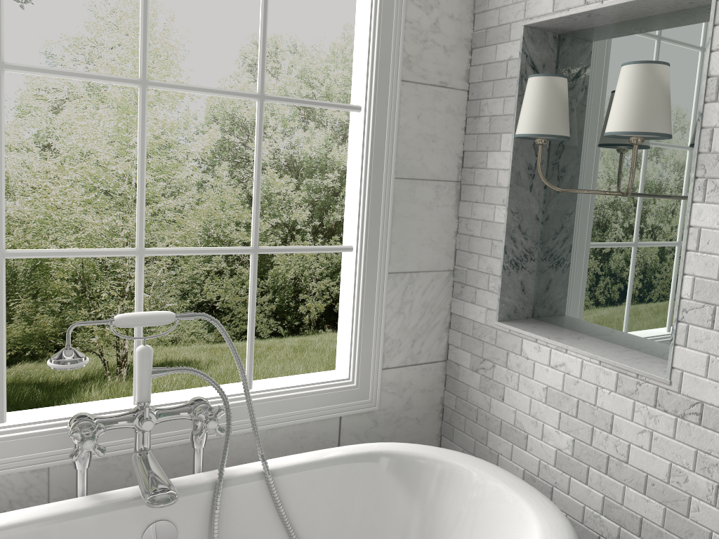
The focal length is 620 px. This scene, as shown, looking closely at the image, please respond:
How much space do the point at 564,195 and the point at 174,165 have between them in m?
5.48

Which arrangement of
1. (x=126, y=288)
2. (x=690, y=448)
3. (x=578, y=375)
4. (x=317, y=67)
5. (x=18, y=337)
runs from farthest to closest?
1. (x=317, y=67)
2. (x=126, y=288)
3. (x=18, y=337)
4. (x=578, y=375)
5. (x=690, y=448)

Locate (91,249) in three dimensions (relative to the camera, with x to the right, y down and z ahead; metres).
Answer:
(-0.81, 0.02, 1.88)

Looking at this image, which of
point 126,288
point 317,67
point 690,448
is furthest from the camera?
point 317,67

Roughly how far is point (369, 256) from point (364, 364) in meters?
0.42

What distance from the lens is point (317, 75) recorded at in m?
7.70

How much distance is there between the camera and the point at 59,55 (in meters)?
6.23

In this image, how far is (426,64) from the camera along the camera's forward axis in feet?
7.79

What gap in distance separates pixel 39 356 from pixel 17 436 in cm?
528

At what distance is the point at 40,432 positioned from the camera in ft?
6.04

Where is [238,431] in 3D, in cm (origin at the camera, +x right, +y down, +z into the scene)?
(-42, 66, 217)

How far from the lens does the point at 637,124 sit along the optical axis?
68.0 inches

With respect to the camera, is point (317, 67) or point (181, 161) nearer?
point (181, 161)

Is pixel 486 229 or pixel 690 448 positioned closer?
pixel 690 448

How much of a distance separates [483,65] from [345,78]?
18.7ft

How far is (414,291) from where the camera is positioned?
2.49m

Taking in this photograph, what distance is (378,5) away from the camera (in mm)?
2229

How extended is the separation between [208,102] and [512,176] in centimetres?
544

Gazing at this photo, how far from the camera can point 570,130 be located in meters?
2.28

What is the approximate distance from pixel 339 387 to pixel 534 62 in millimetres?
1409

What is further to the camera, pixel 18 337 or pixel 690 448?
pixel 18 337

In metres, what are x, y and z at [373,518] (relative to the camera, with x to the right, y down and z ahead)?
(0.05, 0.92, 2.08)

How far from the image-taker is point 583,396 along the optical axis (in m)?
2.02
